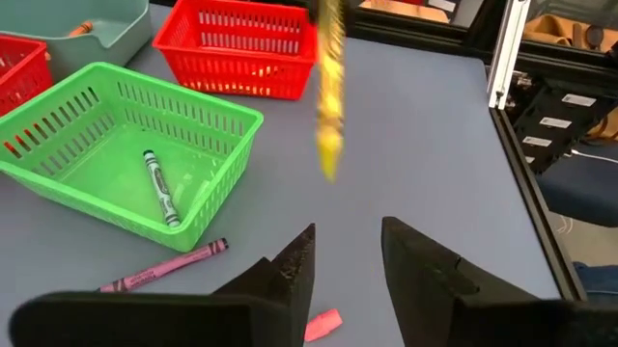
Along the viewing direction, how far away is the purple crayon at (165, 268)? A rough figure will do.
8 in
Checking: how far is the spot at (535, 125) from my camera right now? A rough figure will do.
20 in
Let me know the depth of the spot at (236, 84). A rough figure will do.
12 in
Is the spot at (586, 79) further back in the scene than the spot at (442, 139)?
yes
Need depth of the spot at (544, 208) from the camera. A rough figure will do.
11 in
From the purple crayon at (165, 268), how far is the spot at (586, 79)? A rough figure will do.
23 in
